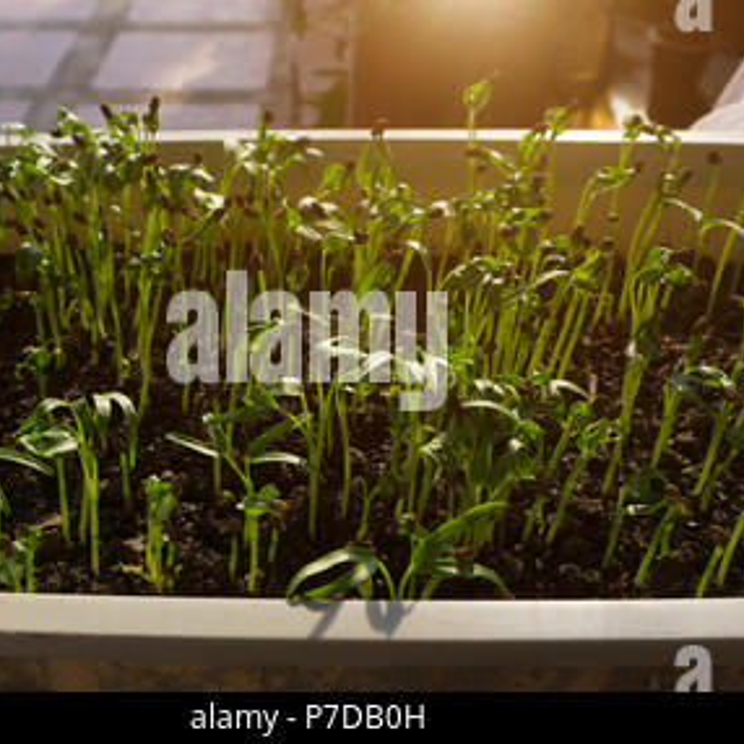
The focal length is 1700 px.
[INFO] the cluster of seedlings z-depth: 26 in
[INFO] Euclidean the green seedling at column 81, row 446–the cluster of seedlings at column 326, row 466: 4 in
